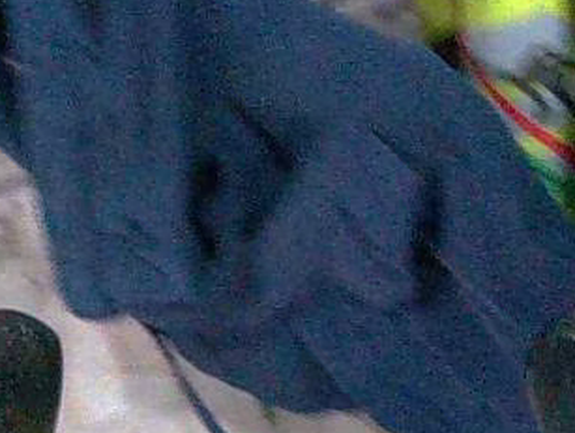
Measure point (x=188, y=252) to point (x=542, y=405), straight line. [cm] 28.3 cm
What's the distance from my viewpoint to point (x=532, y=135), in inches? 14.6 in
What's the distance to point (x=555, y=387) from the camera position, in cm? 9.5 cm
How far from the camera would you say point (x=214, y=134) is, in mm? 352 mm
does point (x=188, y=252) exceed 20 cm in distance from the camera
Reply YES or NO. YES
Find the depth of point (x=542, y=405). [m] 0.099 m
